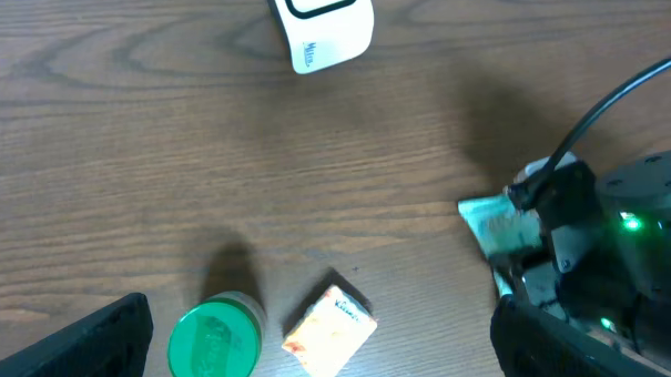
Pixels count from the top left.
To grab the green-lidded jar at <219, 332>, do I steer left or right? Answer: left
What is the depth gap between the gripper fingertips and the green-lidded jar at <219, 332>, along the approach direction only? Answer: 115mm
